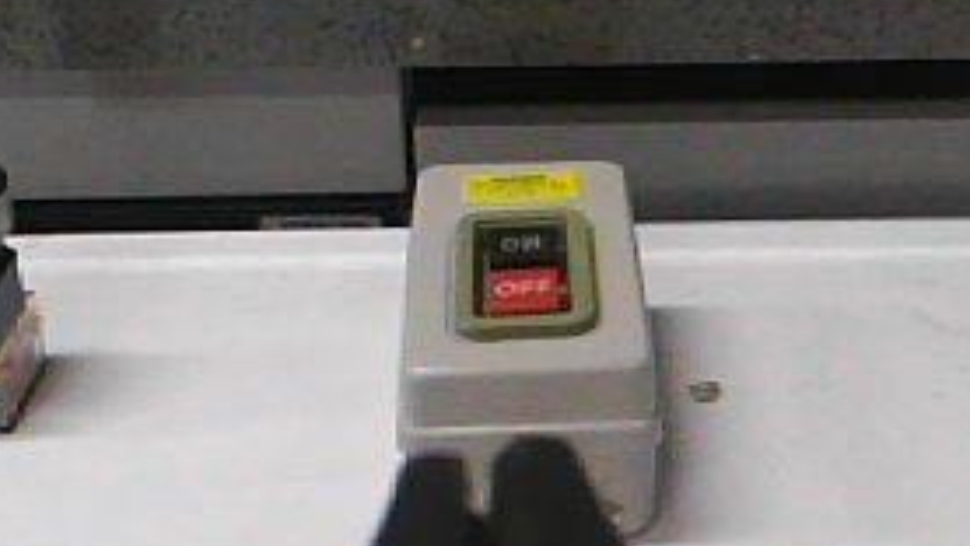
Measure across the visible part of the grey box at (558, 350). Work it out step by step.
True size ~ 5.7 cm
Edge pixels: (400, 350), (656, 350)
Size in the image = 656 - 400 = 256 px
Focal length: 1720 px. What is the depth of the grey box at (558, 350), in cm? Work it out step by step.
Depth = focal length * true size / size in the image = 1720 * 5.7 / 256 = 38.3 cm
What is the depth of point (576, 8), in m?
0.49
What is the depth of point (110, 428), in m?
0.45
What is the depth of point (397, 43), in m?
0.50
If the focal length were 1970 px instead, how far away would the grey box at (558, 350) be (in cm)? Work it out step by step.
Depth = focal length * true size / size in the image = 1970 * 5.7 / 256 = 43.9 cm
